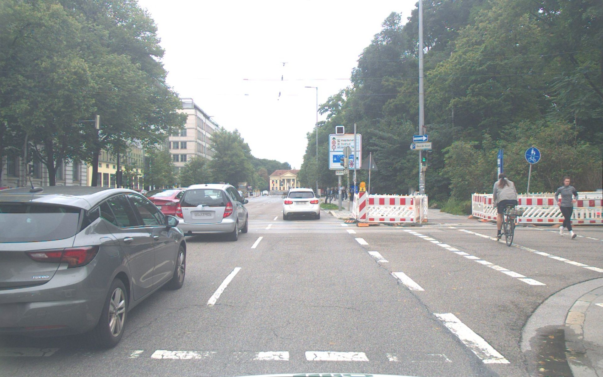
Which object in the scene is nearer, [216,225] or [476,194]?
[216,225]

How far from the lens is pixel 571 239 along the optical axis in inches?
584

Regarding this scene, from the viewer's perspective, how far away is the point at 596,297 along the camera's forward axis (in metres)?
7.30

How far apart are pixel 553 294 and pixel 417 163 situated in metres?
32.1

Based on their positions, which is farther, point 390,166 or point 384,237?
point 390,166

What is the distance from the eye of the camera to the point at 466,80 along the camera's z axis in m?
35.0

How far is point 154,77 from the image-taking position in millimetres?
41692

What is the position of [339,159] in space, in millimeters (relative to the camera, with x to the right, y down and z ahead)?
(2353, -1798, 36662)

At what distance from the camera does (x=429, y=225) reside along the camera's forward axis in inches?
779

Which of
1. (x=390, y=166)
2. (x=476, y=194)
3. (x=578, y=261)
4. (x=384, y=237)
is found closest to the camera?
(x=578, y=261)

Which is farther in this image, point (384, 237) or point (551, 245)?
point (384, 237)

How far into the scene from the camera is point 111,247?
4734 mm

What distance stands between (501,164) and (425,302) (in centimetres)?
1976

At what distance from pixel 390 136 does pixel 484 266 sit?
30.9 meters

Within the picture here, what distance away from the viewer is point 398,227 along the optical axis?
19.0 meters

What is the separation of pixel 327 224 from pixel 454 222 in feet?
17.2

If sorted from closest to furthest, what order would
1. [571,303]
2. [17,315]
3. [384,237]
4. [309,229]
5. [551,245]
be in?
[17,315] → [571,303] → [551,245] → [384,237] → [309,229]

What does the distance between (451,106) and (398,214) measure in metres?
13.8

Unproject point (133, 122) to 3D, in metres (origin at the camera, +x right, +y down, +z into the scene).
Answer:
(-12.46, -4.34, 36.66)

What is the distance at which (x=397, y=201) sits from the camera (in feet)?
64.4

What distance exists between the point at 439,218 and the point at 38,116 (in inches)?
831

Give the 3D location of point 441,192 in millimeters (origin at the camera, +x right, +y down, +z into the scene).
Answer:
(10145, 493, 38161)

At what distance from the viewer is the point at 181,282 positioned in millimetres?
7420
